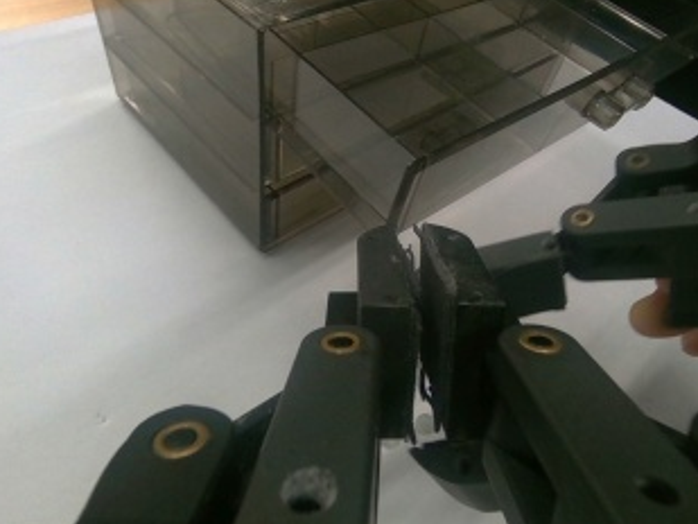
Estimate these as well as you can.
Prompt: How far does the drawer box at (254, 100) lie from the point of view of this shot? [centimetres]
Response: 16.1 centimeters from the camera.

